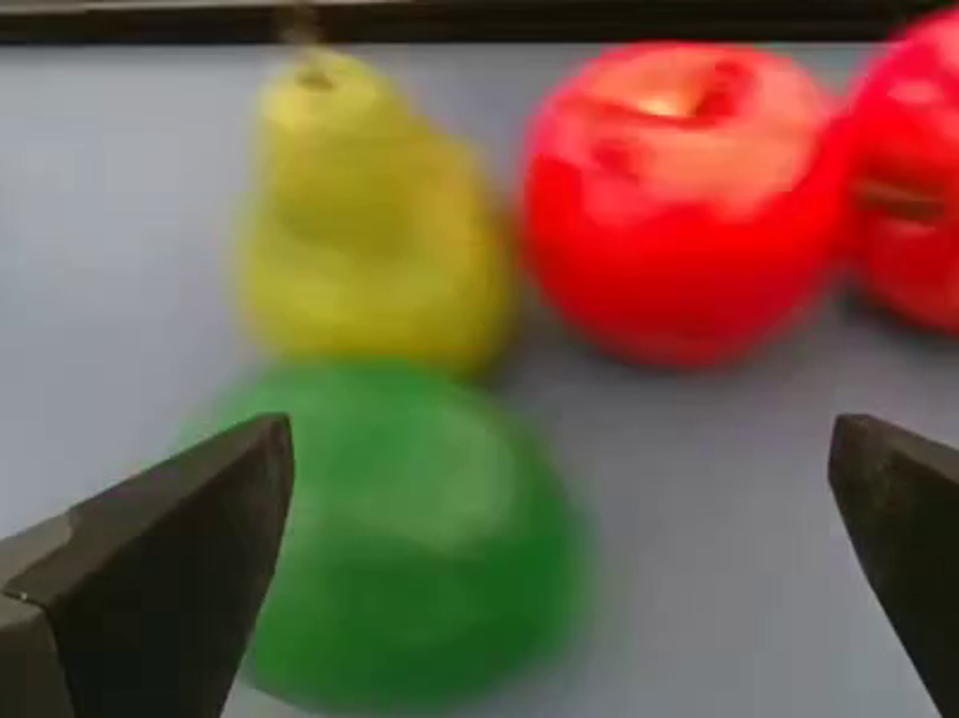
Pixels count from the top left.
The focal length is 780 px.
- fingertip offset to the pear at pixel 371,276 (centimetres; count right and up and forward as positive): -3.7, 0.6, 7.0
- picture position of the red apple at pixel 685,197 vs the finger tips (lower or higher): higher
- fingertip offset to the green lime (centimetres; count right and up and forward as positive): -2.1, -2.9, 1.0
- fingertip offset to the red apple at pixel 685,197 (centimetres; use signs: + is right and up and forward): 3.0, 2.5, 6.4
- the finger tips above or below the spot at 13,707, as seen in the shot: above
